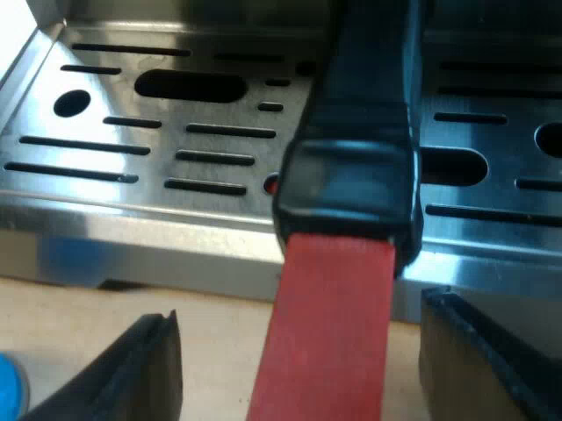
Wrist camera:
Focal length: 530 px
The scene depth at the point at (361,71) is 10.9 cm.
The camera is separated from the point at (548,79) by 23.5 cm.
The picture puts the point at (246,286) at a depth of 22.8 cm.
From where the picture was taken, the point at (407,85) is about 10.6 cm away.
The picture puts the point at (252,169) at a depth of 23.0 cm.
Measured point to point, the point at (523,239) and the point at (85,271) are 18.4 cm apart.
